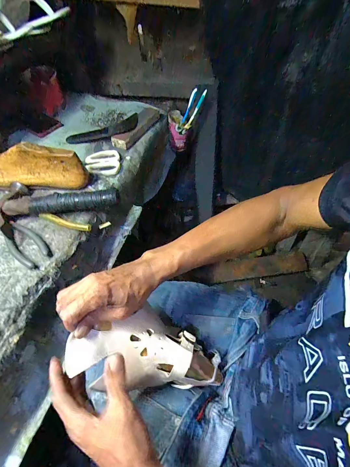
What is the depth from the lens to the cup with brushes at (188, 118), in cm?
74.1
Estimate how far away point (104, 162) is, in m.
0.565
